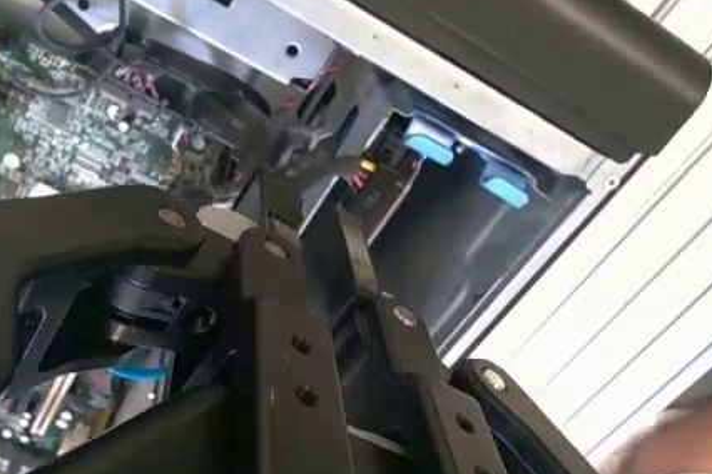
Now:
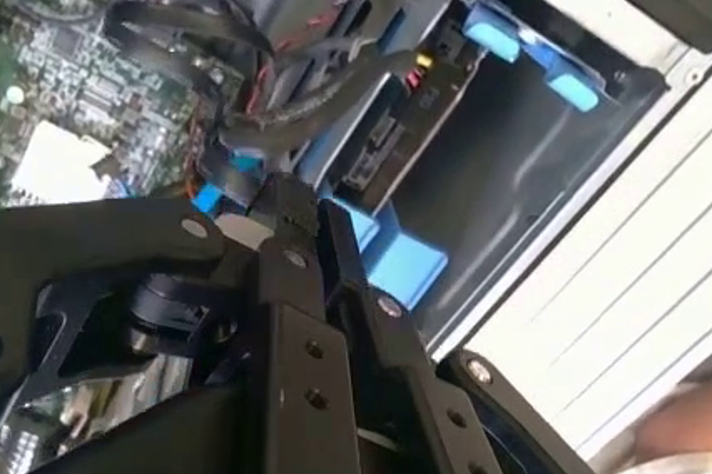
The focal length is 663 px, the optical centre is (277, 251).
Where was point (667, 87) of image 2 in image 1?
[588, 191]
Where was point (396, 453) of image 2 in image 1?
on the gripper
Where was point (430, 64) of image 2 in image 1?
[373, 168]
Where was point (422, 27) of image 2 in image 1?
[366, 135]
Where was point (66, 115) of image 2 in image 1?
[59, 178]
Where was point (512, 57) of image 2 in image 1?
[447, 162]
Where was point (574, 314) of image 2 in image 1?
[549, 354]
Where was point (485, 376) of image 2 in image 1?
on the gripper
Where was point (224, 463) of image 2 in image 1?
on the gripper
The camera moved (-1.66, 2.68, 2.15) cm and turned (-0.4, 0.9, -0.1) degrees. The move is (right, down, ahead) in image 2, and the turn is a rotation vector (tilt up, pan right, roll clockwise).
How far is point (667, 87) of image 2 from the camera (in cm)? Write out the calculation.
In image 1: (588, 191)
Lens distortion: small
Corrected for the turn = (588, 191) rotated by (0.4, -0.9, 0.1) degrees = (576, 187)
Parallax in y = 187 − 87 = 100 px
Pixels from centre = 187 − 251 = -64 px
Depth = (focal length × move down − pixels from centre × move ahead) / parallax = (663 × 2.68 − (-64) × 2.15) / 100 = (1776.84 − (-137.6)) / 100 = 1914.44 / 100 = 19.1 cm
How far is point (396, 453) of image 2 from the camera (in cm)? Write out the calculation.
In image 1: it moves with the camera, so can't triangulate
Depth by eye ≈ 9.1 cm
